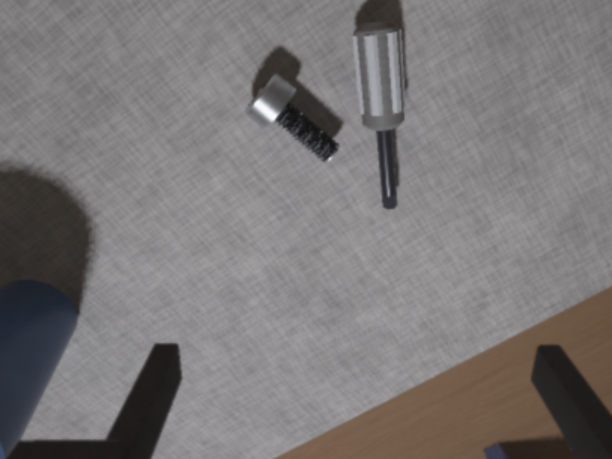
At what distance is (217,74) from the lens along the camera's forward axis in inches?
11.35

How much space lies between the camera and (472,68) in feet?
0.93

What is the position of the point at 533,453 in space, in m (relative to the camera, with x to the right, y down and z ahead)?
(0.690, 0.671, 1.443)

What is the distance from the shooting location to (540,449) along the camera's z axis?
1435 mm

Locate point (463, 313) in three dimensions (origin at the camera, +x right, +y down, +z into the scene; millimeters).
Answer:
(123, 64, 365)

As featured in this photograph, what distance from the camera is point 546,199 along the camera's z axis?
1.055ft

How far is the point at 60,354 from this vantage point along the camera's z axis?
341mm

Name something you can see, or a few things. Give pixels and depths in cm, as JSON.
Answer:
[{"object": "screwdriver", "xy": [381, 94], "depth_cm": 26.6}, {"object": "bolt", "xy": [289, 118], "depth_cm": 27.8}]

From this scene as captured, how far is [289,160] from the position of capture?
0.31 m

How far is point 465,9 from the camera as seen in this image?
26.9 cm

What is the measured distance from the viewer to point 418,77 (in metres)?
0.29
